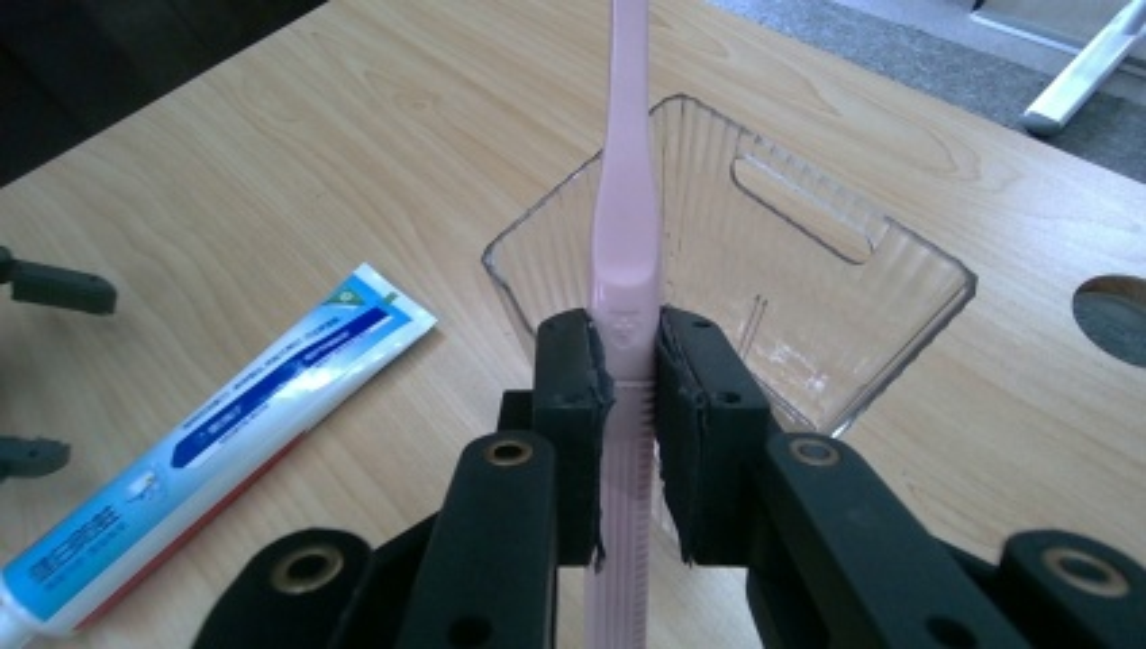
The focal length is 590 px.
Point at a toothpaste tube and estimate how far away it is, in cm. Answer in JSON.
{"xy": [82, 566], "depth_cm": 22.0}
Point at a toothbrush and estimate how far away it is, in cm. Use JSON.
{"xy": [625, 217], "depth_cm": 9.8}
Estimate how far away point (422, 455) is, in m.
0.26
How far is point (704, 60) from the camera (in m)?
0.38
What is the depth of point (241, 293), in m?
0.32
